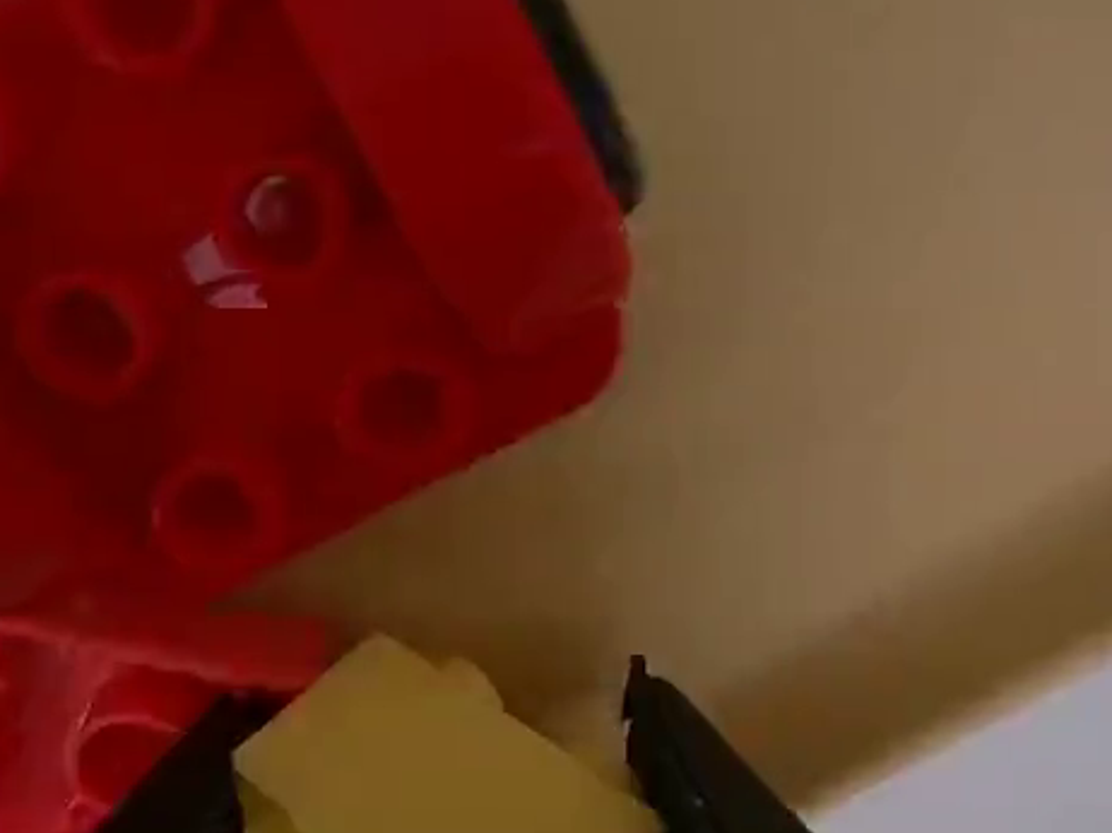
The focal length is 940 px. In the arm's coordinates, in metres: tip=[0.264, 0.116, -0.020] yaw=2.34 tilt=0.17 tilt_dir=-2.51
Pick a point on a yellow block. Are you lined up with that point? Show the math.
Yellow block: pixel (458, 805)
Where the gripper would land: (446, 735)
Gap right in the image: about 0.001 m
Gap up in the image: about 0.008 m (measured in the arm's xy plane; from this camera angle, the point appears below the landing spot)
Image right, in the arm's axes = (cos(yaw), sin(yaw)) = (cos(2.34), sin(2.34)) = (-0.696, 0.718)
Image up, in the arm's axes = (-sin(yaw), cos(yaw)) = (-0.718, -0.696)
Move = gap right * image right + gap up * image up = 0.001 * (-0.696, 0.718) + 0.008 * (-0.718, -0.696) = (-0.006, -0.005) m
Goal = tip + move = (0.264, 0.116) + (-0.006, -0.005) = (0.258, 0.111) m
Distance to move = sqrt((-0.006)^2 + (-0.005)^2) = 0.008 m
Lined up (within 0.02 m)? 0.008 < 0.02, so yes
